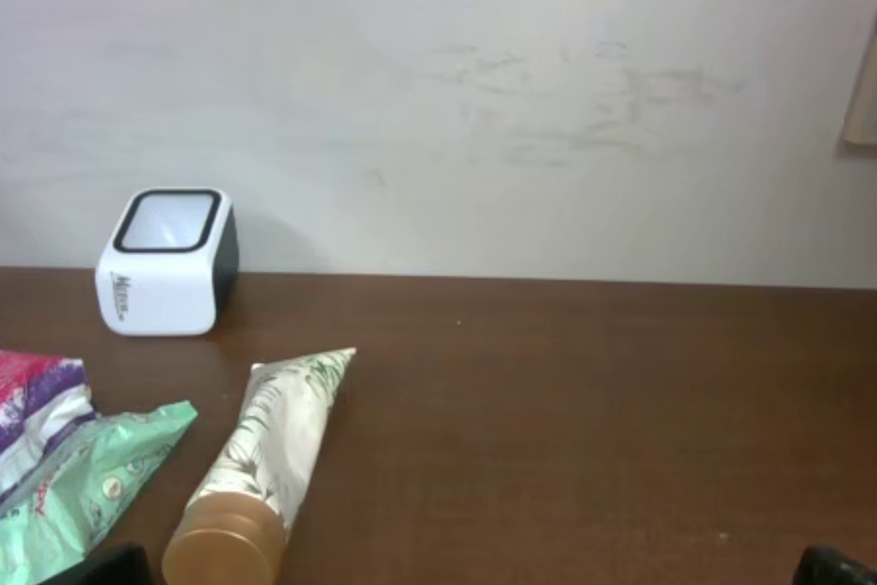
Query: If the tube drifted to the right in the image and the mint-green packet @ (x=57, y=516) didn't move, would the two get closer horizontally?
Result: no
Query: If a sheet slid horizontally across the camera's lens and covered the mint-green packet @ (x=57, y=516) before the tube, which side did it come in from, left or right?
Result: left
